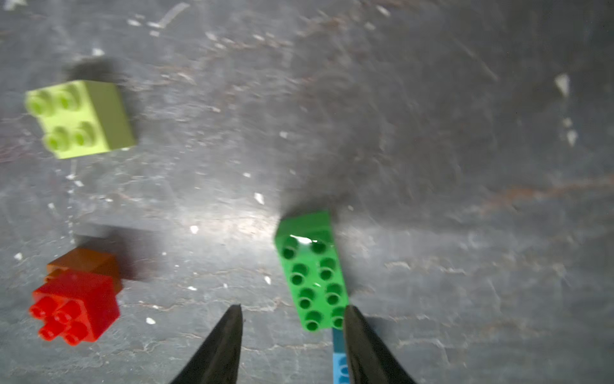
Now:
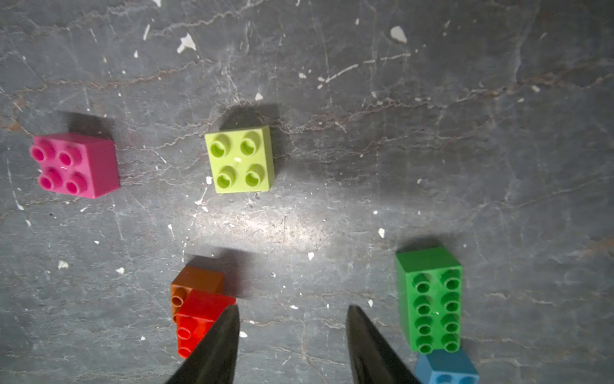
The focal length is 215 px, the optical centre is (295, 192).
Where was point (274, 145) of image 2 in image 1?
[126, 106]
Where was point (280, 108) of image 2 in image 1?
[122, 62]
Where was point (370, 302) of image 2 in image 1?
[268, 279]
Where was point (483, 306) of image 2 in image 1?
[388, 278]
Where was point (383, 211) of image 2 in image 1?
[254, 173]
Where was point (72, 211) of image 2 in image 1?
out of view
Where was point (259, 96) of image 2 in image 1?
[97, 51]
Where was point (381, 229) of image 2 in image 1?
[257, 195]
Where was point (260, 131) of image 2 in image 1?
[80, 83]
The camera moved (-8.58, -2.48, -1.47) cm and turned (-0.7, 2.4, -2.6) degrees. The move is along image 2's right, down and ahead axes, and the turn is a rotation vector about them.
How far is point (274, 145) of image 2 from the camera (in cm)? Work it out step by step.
Same point in image 1: (126, 106)
Lens distortion: small
With the camera's turn undone = (126, 106) rotated by (0.7, -2.4, 2.6) degrees = (114, 92)
Disparity in x = 114 − 274 = -160 px
Pixels from centre = 114 − 295 = -181 px
Depth = (focal length × move right − pixels from centre × move ahead) ÷ disparity = (215 × (-8.58) − (-181) × (-1.47)) ÷ (-160) = (-1844.7 − 266.07) ÷ (-160) = -2110.77 ÷ (-160) = 13.2 cm
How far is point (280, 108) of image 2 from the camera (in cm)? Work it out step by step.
Same point in image 1: (122, 62)
Lens distortion: small, but non-square pixels can throw off triangulation
Depth by eye ≈ 12.5 cm
